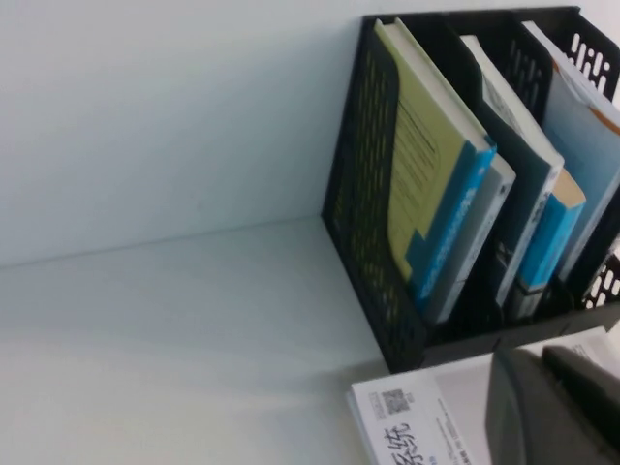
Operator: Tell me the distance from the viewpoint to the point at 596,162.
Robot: 530 millimeters
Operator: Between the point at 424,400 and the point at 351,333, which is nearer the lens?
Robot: the point at 424,400
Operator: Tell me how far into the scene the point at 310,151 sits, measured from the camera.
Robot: 676 millimeters
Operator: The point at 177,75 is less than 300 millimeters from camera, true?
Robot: nope
